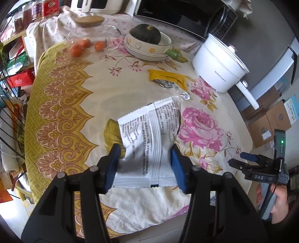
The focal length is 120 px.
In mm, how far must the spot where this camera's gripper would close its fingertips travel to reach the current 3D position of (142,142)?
26

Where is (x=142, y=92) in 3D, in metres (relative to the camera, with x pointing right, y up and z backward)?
(-0.006, 0.063, -0.280)

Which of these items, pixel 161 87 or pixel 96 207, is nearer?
pixel 96 207

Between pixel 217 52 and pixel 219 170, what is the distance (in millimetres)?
380

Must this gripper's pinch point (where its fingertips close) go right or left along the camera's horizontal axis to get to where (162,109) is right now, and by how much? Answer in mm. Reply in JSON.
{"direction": "right", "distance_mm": 18}

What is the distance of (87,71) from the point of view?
0.26m

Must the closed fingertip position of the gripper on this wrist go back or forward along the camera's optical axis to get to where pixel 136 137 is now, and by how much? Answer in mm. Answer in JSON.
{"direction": "back", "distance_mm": 22}

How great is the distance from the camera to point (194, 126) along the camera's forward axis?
279mm

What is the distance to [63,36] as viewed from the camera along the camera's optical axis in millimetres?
282

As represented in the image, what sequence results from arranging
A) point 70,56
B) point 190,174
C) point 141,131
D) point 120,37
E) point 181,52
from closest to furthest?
point 190,174, point 141,131, point 70,56, point 120,37, point 181,52

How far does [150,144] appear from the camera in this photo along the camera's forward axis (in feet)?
0.35

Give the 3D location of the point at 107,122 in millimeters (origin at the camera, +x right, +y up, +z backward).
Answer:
(-73, -9, -218)

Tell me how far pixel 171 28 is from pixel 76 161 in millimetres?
563

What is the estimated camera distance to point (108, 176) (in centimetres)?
7.1

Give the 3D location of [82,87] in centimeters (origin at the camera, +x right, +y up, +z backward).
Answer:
(-14.5, 7.1, -23.5)

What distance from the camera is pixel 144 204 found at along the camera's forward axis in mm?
163

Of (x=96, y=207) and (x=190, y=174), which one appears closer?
(x=96, y=207)

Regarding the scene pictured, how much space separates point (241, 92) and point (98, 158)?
739mm

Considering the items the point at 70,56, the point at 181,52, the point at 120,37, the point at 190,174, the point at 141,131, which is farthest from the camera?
the point at 181,52

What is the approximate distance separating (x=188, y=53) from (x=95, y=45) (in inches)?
17.72

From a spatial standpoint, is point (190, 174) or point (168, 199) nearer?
point (190, 174)

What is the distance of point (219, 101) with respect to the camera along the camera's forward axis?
386mm

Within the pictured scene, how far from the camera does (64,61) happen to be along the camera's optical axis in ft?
0.83

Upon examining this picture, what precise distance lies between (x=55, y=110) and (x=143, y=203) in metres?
0.25

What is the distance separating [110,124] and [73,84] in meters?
0.14

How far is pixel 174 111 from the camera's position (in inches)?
4.49

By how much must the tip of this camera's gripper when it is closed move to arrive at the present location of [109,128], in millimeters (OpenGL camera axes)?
(-67, 13, -82)
